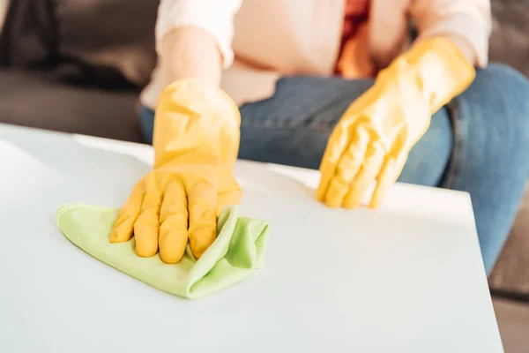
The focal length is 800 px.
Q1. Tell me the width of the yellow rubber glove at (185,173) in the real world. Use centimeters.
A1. 11.0 centimetres

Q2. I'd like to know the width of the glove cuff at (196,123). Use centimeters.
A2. 11.2 centimetres

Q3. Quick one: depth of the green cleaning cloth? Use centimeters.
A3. 85.4 centimetres

